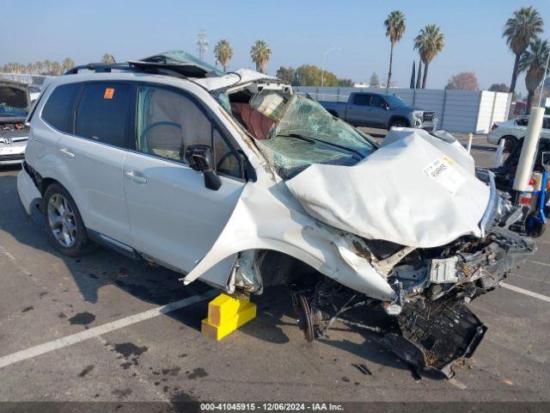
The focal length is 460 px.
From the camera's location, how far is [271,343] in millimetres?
3568

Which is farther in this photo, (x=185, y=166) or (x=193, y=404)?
(x=185, y=166)

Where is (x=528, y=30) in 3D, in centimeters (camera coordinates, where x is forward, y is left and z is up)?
(4231, -2334, 1615)

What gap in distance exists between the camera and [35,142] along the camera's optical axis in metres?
5.04

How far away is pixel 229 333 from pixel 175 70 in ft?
7.42

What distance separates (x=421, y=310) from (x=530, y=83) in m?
45.8

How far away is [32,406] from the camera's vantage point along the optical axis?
2.78m

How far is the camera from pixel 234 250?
10.1 ft

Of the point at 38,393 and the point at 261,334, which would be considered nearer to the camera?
the point at 38,393

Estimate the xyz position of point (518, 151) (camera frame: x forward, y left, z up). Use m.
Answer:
(6.66, -3.52, 0.80)

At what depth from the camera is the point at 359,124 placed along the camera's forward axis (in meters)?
21.2

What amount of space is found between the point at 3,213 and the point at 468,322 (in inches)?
251

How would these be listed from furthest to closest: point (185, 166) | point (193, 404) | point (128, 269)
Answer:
point (128, 269)
point (185, 166)
point (193, 404)

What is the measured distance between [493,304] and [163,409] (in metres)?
3.22

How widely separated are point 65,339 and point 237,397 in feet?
4.92

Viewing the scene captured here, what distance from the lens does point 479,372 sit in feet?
10.9

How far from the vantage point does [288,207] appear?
9.87ft

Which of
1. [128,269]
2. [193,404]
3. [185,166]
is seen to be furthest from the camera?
[128,269]

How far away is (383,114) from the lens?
2017cm

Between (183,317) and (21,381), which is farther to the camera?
(183,317)

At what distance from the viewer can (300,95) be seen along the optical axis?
4.81 m

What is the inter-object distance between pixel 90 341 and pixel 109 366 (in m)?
0.40

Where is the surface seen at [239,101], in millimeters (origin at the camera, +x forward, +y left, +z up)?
(4488, 348, 1026)
